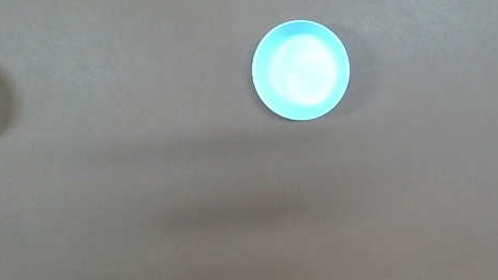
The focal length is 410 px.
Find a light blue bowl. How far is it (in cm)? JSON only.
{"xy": [300, 64], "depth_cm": 53.1}
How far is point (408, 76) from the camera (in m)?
0.53
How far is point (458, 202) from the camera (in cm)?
56.4
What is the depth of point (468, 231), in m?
0.57
